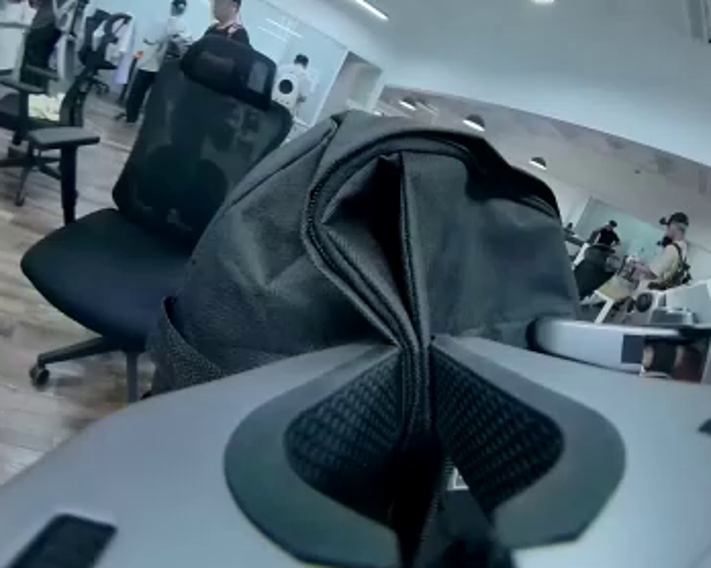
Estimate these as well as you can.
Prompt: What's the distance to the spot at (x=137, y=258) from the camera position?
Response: Depth: 35.8 in.

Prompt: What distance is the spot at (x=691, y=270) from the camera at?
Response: The camera is 73.7 in from the spot at (x=691, y=270).

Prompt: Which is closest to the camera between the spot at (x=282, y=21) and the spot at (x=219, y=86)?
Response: Going with the spot at (x=219, y=86).

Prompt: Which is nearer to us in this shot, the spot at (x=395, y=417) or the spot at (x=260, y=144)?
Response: Should be the spot at (x=395, y=417).

